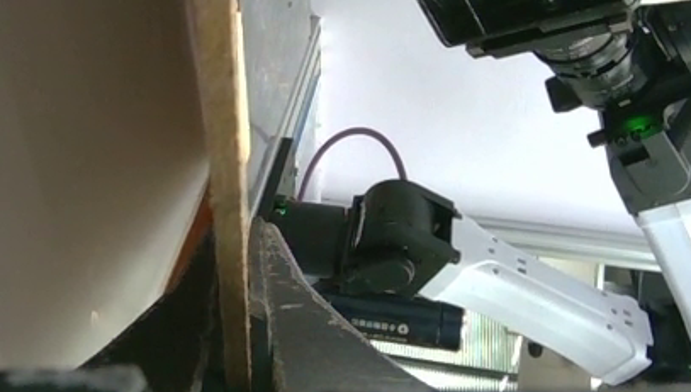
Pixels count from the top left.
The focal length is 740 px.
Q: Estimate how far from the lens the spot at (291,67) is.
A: Roughly 696mm
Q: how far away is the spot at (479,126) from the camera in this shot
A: Roughly 904mm
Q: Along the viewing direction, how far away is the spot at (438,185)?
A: Roughly 976mm
